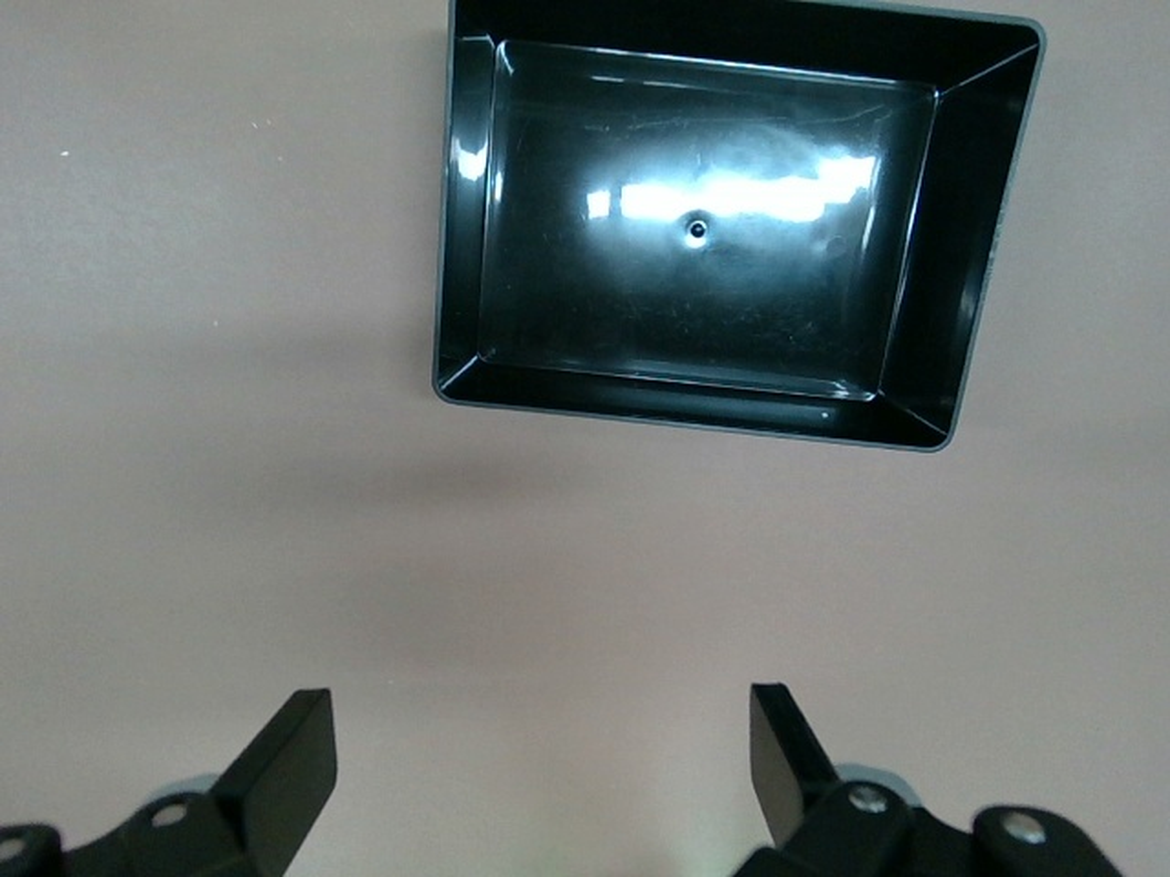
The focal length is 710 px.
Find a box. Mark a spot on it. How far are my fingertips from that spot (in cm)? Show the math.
Where the fingertips would meet: at (543, 698), depth ≈ 16.4 cm
Box: at (461, 236), depth ≈ 45.9 cm
Forward = object depth − fingertip depth = 45.9 − 16.4 = 29.5 cm
Right of the fingertips ≈ -7.2 cm
Down from the fingertips ≈ -19.3 cm
Total distance = √(forward² + right² + down²) = √(29.5² + (-7.2)² + (-19.3)²) = 36.0 cm
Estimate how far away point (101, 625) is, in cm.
59.3
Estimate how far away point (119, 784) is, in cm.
63.6
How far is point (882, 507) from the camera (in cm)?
54.8
